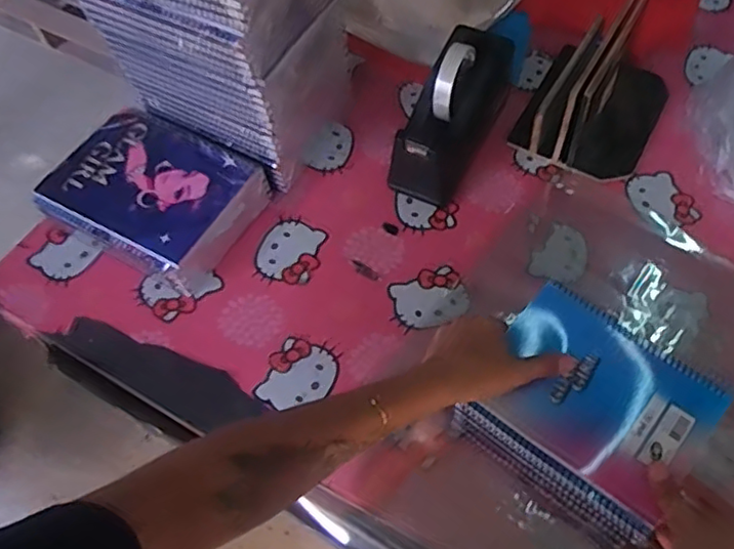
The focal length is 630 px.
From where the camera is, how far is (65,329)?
2.325 ft

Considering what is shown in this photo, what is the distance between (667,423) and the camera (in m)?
0.521

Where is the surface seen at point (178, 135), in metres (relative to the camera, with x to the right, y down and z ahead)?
(-0.212, -0.158, 0.762)

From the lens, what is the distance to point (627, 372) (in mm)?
555

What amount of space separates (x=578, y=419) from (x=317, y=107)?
458 millimetres

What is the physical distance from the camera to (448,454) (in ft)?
1.995

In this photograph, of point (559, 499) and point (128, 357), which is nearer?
point (559, 499)

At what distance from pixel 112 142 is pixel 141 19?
0.526ft

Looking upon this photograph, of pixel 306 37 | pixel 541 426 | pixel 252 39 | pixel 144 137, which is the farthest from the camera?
pixel 144 137

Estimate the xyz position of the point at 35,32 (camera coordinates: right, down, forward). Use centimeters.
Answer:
(-114.7, -84.5, 239.9)

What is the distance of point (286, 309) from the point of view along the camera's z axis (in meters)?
0.696

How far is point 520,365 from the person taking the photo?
1.789 feet

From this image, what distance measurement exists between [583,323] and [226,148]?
449 millimetres

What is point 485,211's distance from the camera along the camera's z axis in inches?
28.75

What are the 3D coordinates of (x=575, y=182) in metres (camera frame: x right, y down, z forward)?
(0.256, -0.111, 0.749)

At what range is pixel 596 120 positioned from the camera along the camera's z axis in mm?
782

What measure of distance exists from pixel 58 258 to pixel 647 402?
2.136ft

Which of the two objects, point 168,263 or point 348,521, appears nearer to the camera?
point 348,521

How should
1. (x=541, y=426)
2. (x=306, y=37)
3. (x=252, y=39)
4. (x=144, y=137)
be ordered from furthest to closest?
(x=144, y=137), (x=306, y=37), (x=252, y=39), (x=541, y=426)

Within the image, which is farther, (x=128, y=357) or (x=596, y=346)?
(x=128, y=357)

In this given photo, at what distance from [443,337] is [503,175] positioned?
279 millimetres

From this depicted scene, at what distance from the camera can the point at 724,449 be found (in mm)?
567

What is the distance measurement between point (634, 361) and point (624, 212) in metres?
0.231
